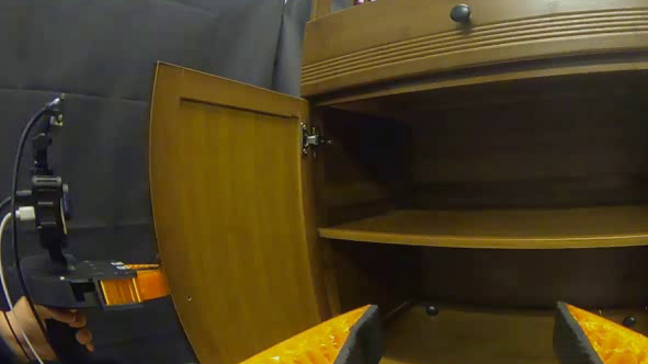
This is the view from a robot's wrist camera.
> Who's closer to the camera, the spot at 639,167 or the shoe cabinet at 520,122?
The spot at 639,167 is nearer.
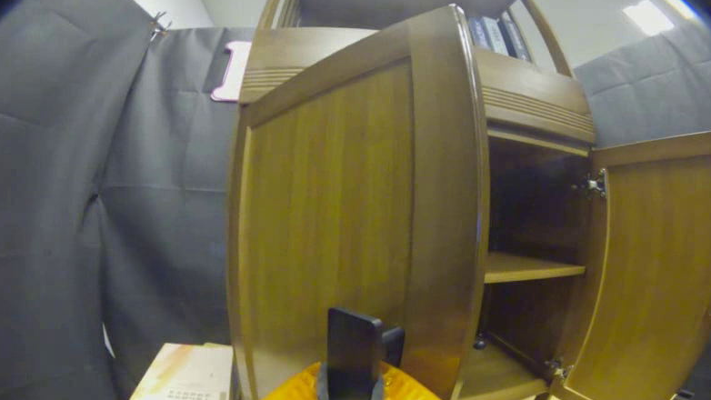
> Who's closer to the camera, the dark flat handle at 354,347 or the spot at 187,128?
The dark flat handle at 354,347 is nearer.
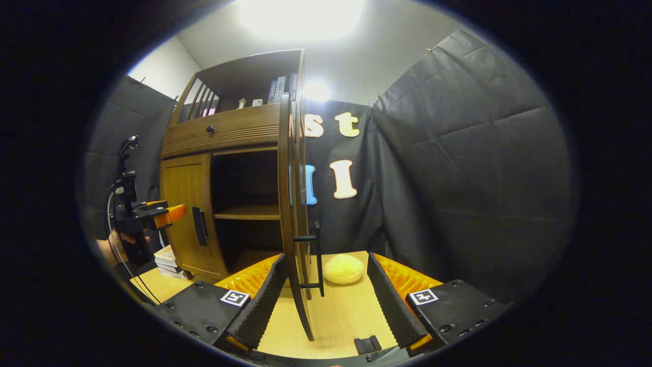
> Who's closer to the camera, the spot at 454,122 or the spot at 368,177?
The spot at 454,122 is nearer.
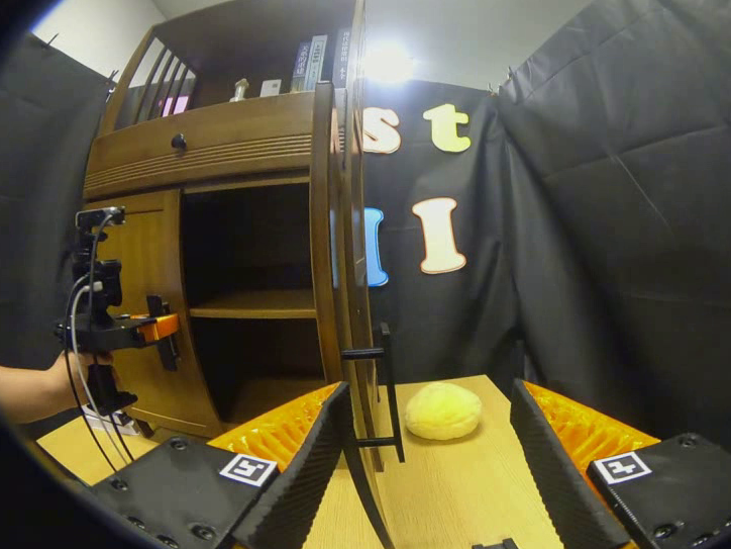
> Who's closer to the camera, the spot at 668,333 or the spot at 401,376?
The spot at 668,333 is nearer.
